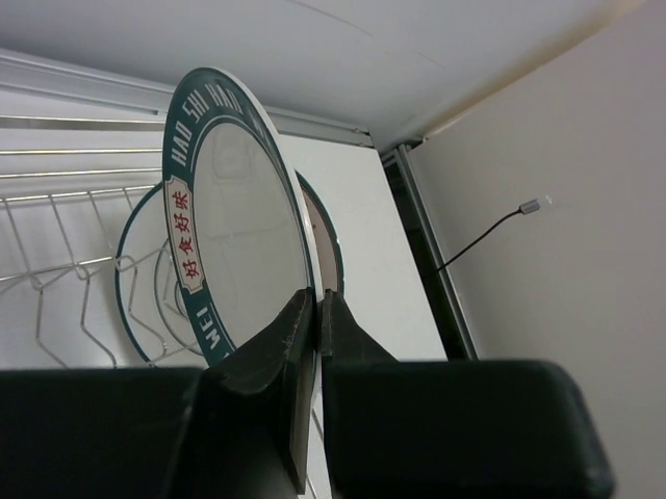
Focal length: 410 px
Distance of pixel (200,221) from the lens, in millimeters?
231mm.
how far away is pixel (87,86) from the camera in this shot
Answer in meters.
0.408m.
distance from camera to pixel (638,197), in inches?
26.2in.
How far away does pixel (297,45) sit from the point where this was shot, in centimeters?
52.0cm.
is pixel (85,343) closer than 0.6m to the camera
Yes.
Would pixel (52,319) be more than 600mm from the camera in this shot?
No.
